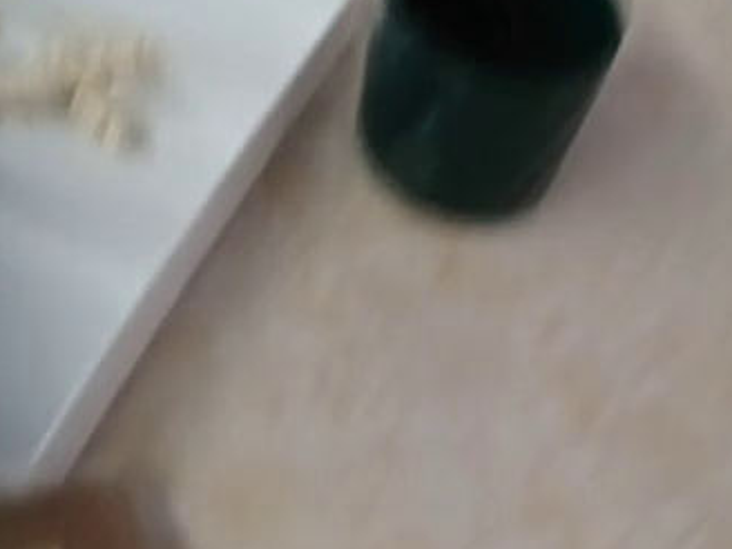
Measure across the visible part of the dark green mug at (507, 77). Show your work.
Physical size ≈ 8.1 cm
Edge pixels: (374, 34), (590, 105)
Size in the image = √((590 - 374)² + (105 - 34)²) = 227 px
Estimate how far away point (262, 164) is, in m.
0.431
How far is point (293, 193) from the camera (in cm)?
43.4
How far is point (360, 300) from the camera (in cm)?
41.6
